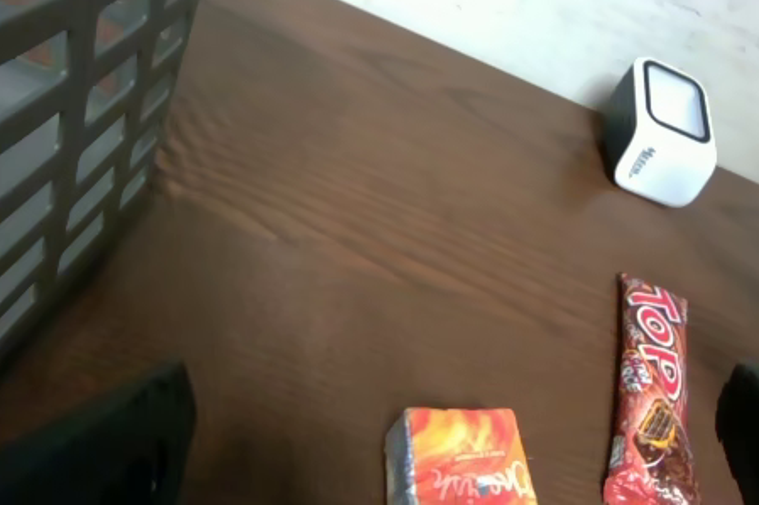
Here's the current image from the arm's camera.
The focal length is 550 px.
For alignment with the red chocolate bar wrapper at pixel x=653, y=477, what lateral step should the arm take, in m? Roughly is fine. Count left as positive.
-0.10
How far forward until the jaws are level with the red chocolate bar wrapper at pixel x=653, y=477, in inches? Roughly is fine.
4
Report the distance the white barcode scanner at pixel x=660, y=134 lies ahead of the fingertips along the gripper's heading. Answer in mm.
379
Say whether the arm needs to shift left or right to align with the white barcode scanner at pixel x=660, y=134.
right
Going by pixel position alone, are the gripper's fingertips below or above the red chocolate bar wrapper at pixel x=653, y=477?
above
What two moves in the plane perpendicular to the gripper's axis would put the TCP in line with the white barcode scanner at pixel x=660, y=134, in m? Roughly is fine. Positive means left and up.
[-0.18, -0.08]
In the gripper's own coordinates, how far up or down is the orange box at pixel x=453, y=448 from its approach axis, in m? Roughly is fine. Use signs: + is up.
-0.11
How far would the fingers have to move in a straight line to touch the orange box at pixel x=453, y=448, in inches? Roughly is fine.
5
